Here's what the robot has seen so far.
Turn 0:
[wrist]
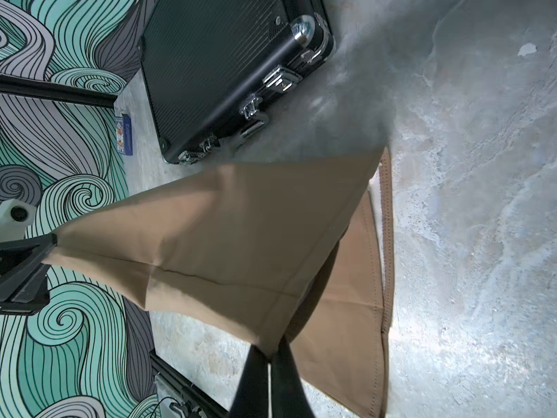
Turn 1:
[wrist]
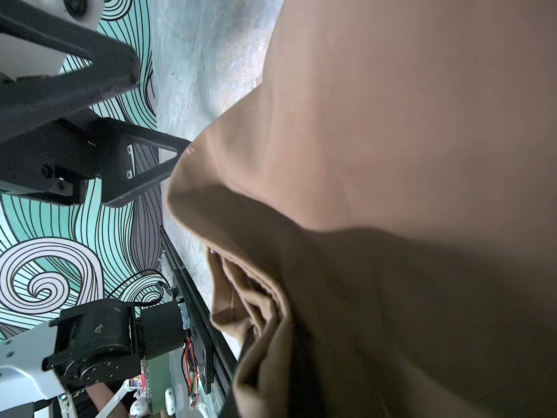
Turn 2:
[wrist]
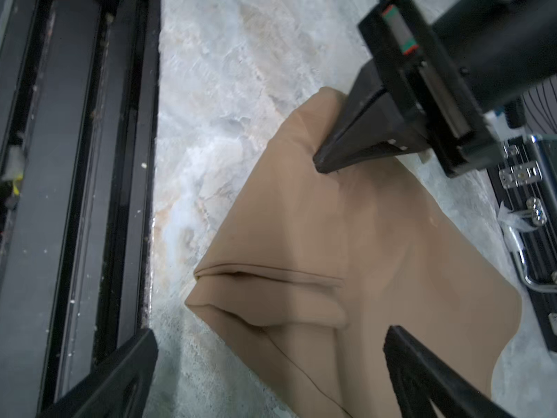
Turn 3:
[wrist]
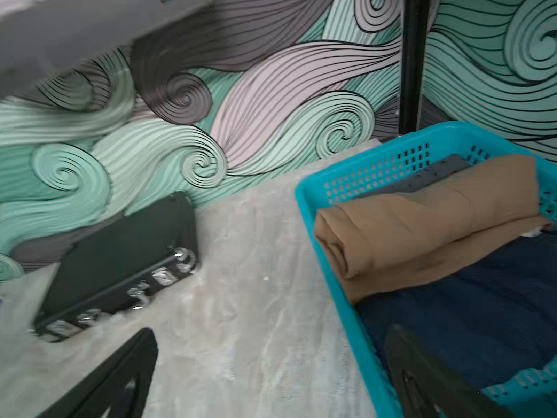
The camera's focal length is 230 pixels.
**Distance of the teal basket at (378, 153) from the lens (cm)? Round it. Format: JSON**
{"value_cm": 38}

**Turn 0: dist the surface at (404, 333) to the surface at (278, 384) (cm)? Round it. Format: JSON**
{"value_cm": 22}

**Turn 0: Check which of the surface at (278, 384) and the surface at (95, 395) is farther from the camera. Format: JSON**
{"value": "surface at (95, 395)"}

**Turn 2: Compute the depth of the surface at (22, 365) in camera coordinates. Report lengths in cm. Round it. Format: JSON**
{"value_cm": 10}

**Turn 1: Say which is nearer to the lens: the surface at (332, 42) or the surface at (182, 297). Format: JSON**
{"value": "surface at (332, 42)"}

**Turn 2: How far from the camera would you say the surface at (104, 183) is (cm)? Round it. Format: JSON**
{"value_cm": 13}

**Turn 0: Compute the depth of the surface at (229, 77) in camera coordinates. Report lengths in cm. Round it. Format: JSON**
{"value_cm": 26}

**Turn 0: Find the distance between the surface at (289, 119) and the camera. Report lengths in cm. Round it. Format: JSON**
{"value_cm": 29}

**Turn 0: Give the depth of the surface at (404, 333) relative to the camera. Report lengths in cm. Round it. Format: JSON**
{"value_cm": 24}

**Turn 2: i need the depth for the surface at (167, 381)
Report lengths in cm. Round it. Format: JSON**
{"value_cm": 13}

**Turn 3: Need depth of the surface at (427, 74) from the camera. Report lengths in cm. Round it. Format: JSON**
{"value_cm": 48}

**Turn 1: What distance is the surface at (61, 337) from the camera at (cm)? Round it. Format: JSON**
{"value_cm": 25}

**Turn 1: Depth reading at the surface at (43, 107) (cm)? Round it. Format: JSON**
{"value_cm": 8}

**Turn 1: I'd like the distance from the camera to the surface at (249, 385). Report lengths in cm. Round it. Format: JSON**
{"value_cm": 7}

